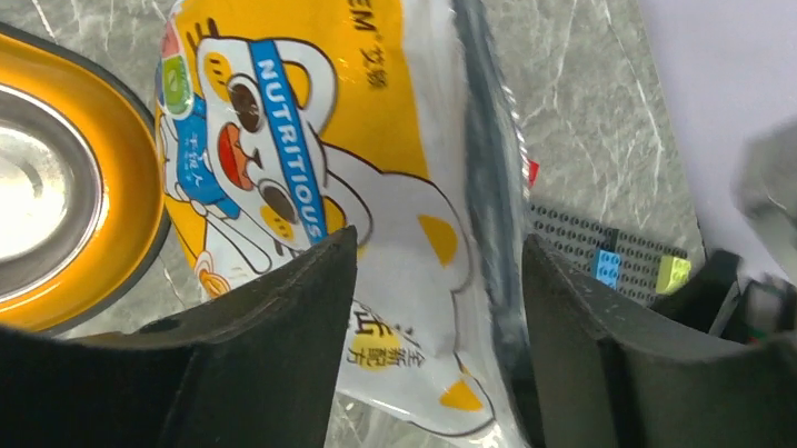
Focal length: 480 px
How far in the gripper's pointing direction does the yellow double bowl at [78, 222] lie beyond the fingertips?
0.098 m

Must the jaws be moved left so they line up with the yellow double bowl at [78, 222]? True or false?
True

